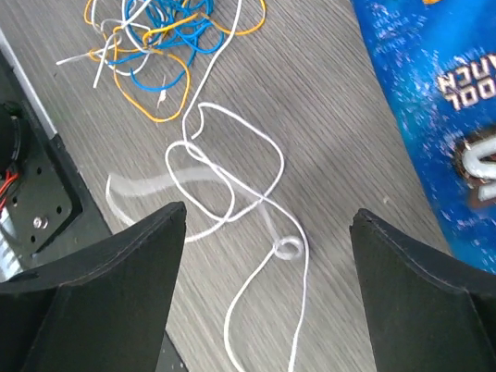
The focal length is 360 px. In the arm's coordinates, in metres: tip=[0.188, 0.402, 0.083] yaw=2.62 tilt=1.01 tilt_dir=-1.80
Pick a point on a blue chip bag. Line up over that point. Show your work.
Blue chip bag: at (470, 55)
Where the gripper would land: (315, 209)
Gap right in the picture: about 0.080 m
Gap up in the picture: about 0.069 m
Picture right, in the arm's axes = (cos(yaw), sin(yaw)) = (cos(2.62), sin(2.62)) = (-0.867, 0.498)
Picture up, in the arm's axes = (-sin(yaw), cos(yaw)) = (-0.498, -0.867)
Move = gap right * picture right + gap up * picture up = 0.080 * (-0.867, 0.498) + 0.069 * (-0.498, -0.867) = (-0.104, -0.020) m
New position = tip + move = (0.188, 0.402) + (-0.104, -0.020) = (0.084, 0.382) m
Distance to move = sqrt((-0.104)^2 + (-0.020)^2) = 0.106 m
Already lined up (within 0.02 m)? 0.106 >= 0.02, so no
